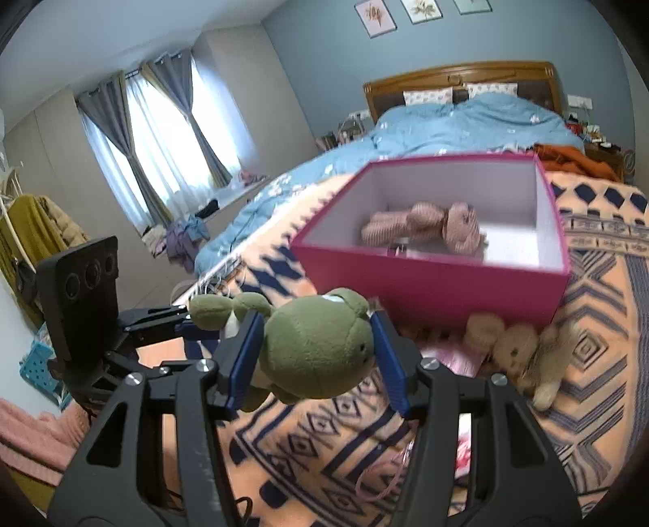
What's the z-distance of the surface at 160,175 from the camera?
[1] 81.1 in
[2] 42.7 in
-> [1] 81.1 in
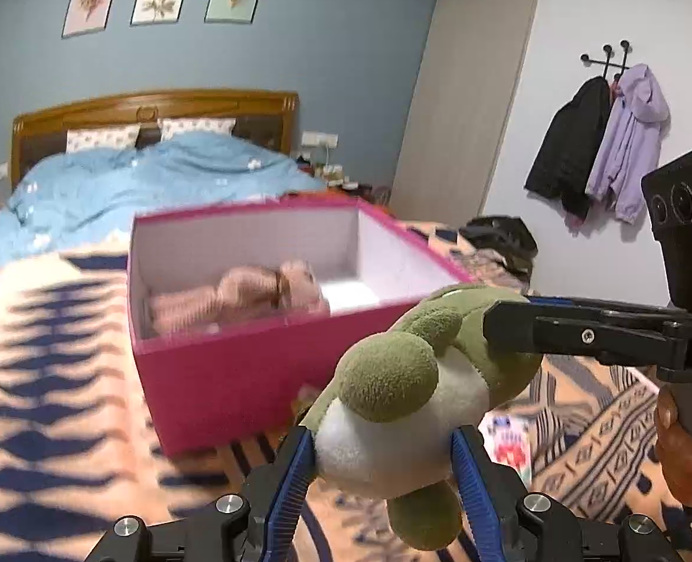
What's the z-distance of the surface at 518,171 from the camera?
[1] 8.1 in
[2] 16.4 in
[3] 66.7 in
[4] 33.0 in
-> [3] 66.7 in
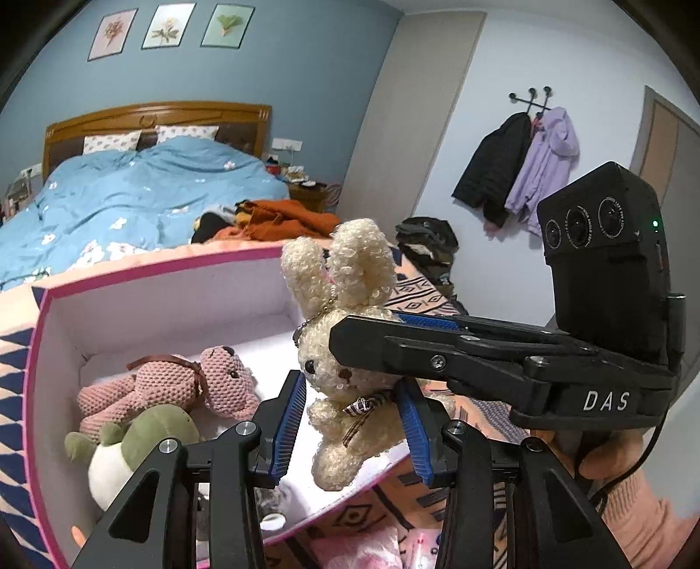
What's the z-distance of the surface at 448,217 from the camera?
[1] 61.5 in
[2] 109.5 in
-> [1] 61.5 in
